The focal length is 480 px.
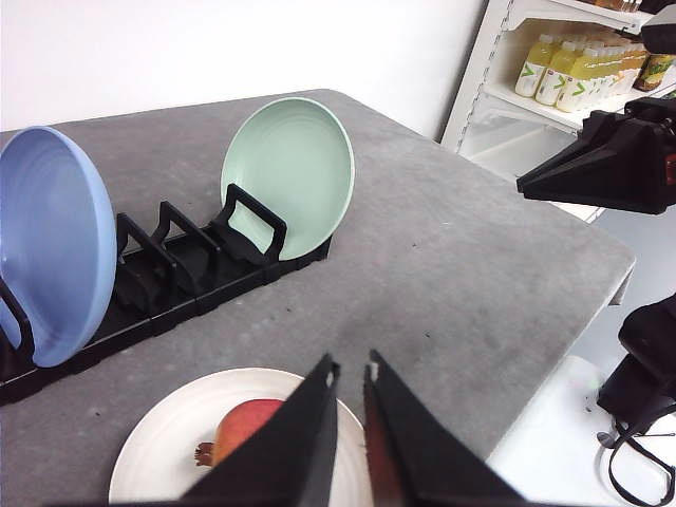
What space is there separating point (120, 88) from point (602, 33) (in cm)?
152.0

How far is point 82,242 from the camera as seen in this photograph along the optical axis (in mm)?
385

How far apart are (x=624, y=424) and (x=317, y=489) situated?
541mm

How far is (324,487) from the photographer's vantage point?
9.4cm

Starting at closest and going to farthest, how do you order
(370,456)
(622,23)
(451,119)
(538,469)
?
(370,456) < (538,469) < (622,23) < (451,119)

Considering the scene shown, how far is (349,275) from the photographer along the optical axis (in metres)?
0.629

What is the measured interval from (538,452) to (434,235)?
14.44 inches

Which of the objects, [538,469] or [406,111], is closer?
[538,469]

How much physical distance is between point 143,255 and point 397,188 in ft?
1.497

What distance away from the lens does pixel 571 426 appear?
0.506m

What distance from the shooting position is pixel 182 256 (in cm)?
56.4

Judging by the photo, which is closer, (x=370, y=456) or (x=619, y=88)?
(x=370, y=456)

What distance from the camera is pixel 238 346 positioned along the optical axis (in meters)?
0.495

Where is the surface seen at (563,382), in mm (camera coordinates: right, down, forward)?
(244, 150, 556)

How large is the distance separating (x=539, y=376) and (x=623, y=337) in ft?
0.358

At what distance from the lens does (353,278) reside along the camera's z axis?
627mm

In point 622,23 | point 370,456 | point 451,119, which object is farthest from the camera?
point 451,119

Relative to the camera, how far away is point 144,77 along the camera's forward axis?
2.830 feet

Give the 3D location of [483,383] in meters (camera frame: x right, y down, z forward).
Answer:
(0.145, 0.144, 0.528)

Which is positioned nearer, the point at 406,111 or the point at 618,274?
the point at 618,274

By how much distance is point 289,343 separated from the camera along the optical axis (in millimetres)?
513

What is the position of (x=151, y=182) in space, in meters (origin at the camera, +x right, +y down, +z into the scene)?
(-0.290, -0.102, 0.698)

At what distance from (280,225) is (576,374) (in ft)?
1.279
